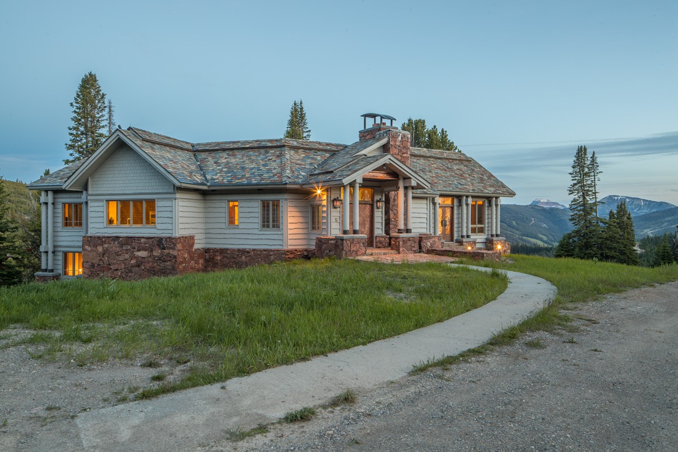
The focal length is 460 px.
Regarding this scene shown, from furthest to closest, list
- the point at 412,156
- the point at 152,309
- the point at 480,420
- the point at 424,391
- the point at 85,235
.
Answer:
the point at 412,156
the point at 85,235
the point at 152,309
the point at 424,391
the point at 480,420

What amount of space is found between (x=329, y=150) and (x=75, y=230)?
13.8 metres

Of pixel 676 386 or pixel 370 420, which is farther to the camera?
pixel 676 386

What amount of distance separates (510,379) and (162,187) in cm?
1809

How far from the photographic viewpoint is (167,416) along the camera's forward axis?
172 inches

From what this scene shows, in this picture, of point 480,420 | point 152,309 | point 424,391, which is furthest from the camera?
point 152,309

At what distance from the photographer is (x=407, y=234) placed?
21.6 meters

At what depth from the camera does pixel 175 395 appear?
4.90m

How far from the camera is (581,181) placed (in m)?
54.3

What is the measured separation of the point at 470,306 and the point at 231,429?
6494 mm

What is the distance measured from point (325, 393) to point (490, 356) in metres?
2.64

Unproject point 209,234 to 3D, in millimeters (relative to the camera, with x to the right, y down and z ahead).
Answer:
(-6168, 418, 21750)

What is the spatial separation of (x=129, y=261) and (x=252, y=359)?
16.5 meters

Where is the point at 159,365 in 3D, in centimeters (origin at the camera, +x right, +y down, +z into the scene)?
(-236, 183, 597)

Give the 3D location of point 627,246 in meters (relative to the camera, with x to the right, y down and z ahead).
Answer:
(31.74, 2.20, 50.00)

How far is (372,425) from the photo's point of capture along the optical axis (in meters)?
4.19

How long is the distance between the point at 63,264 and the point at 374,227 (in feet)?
54.2

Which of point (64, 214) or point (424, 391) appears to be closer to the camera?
point (424, 391)

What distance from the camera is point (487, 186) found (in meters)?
28.6

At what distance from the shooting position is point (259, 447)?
3781 mm

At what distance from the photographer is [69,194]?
23.5m

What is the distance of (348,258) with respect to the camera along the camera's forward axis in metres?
18.2

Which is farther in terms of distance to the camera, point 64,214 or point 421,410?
point 64,214
